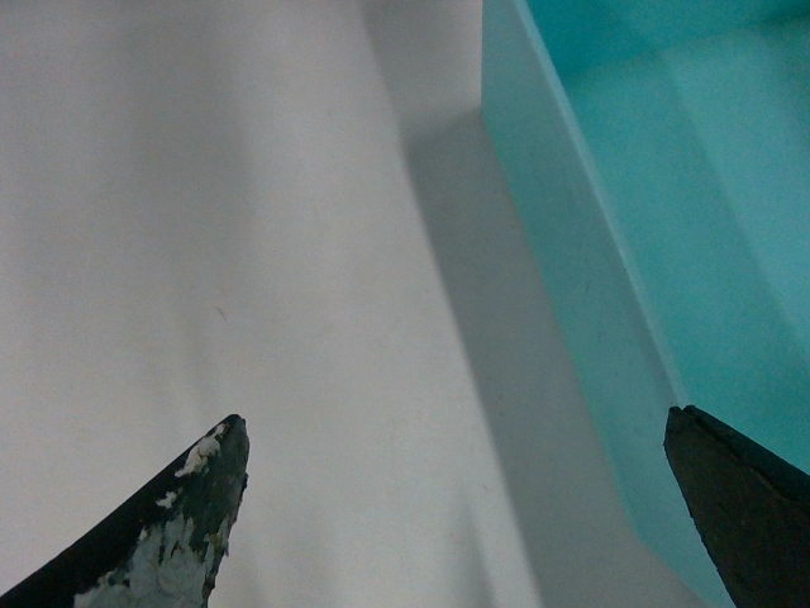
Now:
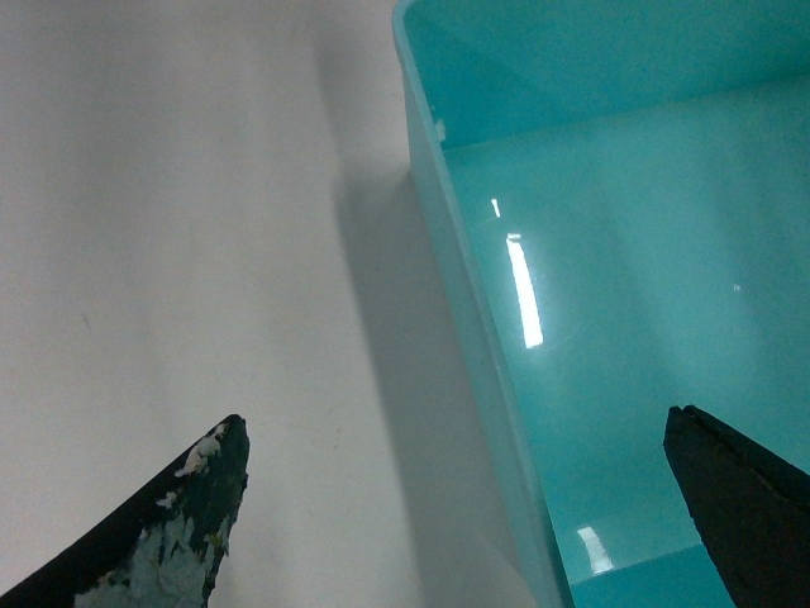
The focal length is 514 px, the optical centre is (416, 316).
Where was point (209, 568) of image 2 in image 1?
on the gripper
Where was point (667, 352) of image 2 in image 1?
out of view
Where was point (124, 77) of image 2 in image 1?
[224, 71]
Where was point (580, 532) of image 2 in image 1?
hidden
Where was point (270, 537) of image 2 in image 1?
[449, 519]
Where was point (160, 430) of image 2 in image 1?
[319, 418]
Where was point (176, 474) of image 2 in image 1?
on the gripper
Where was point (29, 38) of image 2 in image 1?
[128, 46]
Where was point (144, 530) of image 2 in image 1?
on the gripper
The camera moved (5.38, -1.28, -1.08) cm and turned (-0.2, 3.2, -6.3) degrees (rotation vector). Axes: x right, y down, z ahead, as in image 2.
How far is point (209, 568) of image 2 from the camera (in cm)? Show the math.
Same point in image 1: it moves with the camera, so can't triangulate
Estimated depth ≈ 8.4 cm
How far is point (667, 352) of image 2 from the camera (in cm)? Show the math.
Same point in image 1: out of view, so can't triangulate
Estimated depth ≈ 25.0 cm
